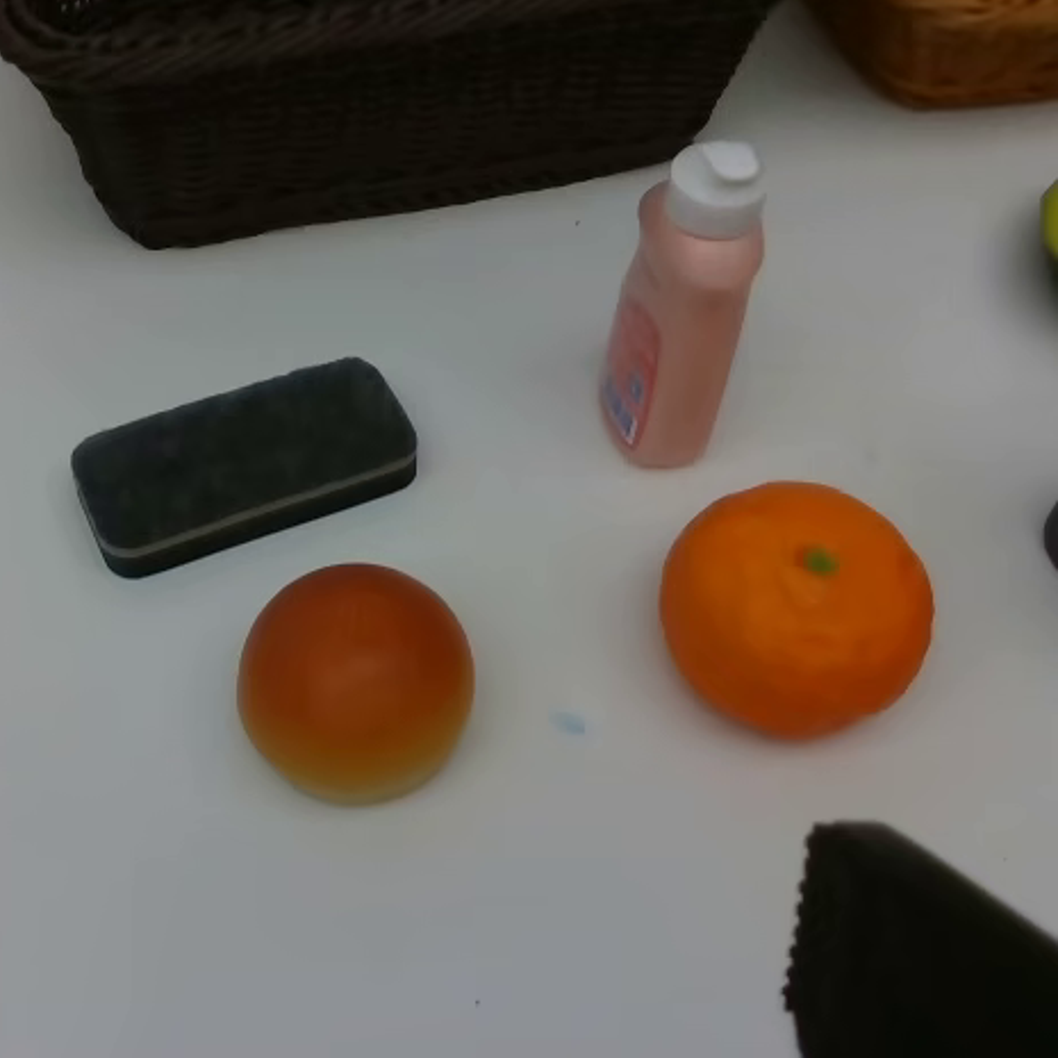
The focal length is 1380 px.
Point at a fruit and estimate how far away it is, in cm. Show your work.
Position in the image: (353, 679)
Edges: (250, 630), (460, 735)
Size in pixels = sqrt((460 - 250)^2 + (735 - 630)^2) = 235 px
True size: about 6.0 cm
Depth = focal length * true size / size in pixels = 1380 * 6.0 / 235 = 35.2 cm
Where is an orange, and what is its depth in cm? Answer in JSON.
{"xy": [797, 610], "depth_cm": 35.1}
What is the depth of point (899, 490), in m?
0.441
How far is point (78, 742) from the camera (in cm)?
37.7
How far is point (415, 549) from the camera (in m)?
0.421
